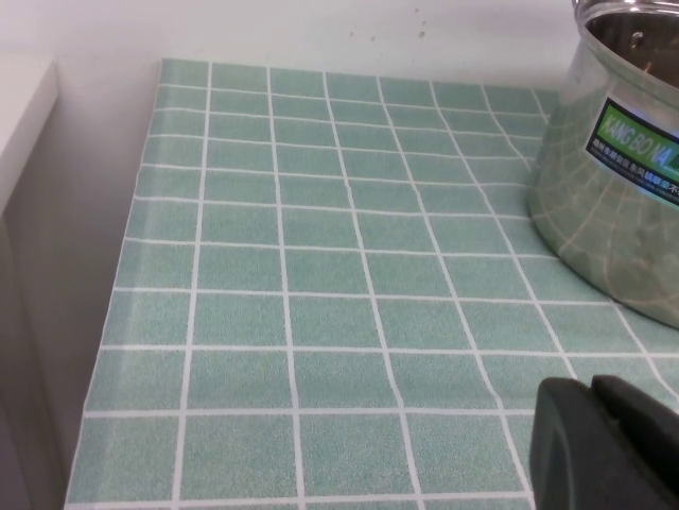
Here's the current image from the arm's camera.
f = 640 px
[request] How far does the camera sit from the point at (433, 255) (centimeters)?
[reply] 40.5
[request] Is the point at (231, 180) at a shallower depth than the point at (599, 438)?
[reply] No
[request] Using depth, how far is the point at (23, 268) from the point at (115, 201) (centimeters)?
[reply] 13.2
[request] Is it the point at (104, 290) or the point at (187, 98) that's closer to the camera?
[reply] point at (187, 98)
